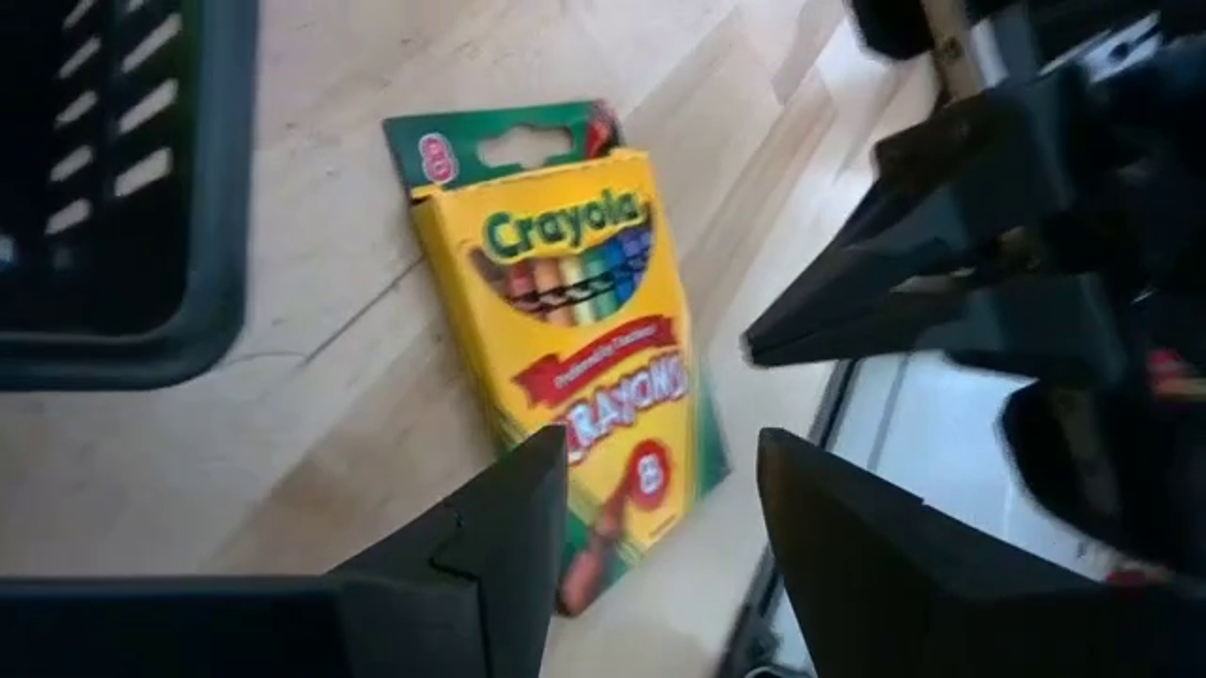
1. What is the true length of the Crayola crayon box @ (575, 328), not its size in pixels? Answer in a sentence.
Measured end to end, the Crayola crayon box @ (575, 328) is approximately 113 millimeters.
